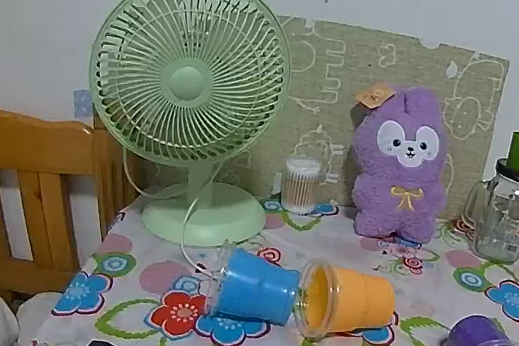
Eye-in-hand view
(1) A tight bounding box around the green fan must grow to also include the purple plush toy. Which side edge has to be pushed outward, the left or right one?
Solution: right
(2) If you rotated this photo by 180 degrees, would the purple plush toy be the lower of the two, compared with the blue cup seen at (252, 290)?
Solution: yes
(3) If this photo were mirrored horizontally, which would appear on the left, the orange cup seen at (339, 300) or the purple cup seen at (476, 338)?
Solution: the purple cup
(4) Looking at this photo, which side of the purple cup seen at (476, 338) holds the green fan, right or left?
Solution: left
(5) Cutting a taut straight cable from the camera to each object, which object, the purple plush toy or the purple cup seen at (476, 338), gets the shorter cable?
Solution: the purple cup
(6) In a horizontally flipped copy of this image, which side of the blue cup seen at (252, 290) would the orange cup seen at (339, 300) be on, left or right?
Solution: left
